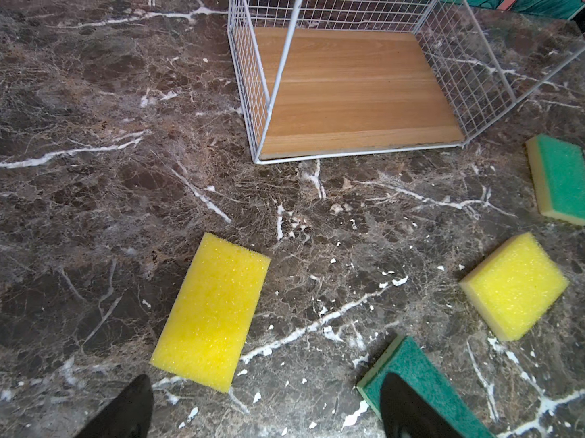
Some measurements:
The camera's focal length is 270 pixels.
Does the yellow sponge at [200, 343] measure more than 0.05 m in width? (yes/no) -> Yes
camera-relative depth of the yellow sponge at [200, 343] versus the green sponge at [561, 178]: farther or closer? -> closer
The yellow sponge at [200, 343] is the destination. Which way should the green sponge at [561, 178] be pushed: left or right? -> left
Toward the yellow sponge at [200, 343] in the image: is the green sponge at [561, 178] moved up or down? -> down
